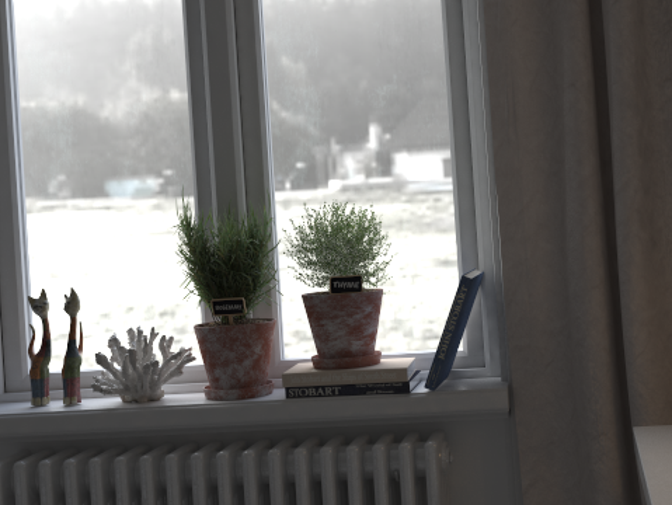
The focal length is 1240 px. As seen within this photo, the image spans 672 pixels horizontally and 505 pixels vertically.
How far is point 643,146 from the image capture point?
2.11 m

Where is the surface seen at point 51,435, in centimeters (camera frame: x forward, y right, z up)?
(245, -53, -34)

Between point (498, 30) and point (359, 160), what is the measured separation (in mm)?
429

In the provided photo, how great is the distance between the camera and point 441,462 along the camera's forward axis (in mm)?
2258

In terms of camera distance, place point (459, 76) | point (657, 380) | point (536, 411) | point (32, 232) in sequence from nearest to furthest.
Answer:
point (657, 380)
point (536, 411)
point (459, 76)
point (32, 232)

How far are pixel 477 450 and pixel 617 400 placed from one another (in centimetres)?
31

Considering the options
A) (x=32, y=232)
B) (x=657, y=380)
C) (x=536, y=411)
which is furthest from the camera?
(x=32, y=232)

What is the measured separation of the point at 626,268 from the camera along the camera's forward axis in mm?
2100

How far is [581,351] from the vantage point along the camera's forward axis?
2.16m

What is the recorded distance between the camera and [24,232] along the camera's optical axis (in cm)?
262

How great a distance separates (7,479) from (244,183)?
2.31 ft

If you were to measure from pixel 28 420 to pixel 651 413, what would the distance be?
3.77 ft

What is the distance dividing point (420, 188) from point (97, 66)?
0.70 meters

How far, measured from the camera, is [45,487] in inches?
93.0

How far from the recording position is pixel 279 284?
2.52m

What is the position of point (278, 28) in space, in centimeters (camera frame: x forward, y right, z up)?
(250, -11, 45)

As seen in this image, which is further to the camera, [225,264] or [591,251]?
[225,264]

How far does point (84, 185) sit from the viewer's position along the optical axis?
259cm

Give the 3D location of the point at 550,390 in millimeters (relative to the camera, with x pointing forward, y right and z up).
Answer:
(2228, 387, -250)

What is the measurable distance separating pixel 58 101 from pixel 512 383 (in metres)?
1.09

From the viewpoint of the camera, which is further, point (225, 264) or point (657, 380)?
point (225, 264)

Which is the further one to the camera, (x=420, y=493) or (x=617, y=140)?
(x=420, y=493)

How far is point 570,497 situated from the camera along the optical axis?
87.7 inches
